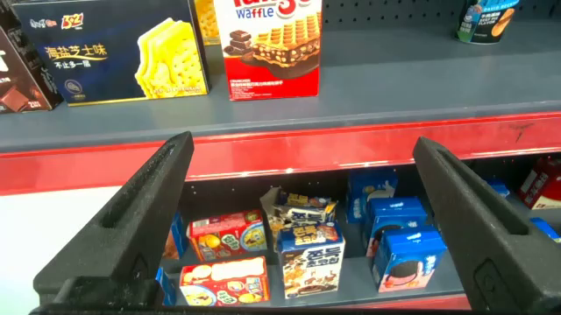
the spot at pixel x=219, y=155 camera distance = 26.6 cm
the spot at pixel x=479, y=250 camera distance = 8.4 cm
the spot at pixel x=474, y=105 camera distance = 29.1 cm
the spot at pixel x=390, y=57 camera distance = 40.2 cm
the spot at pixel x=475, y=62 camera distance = 38.0 cm
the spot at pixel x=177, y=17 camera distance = 27.6 cm
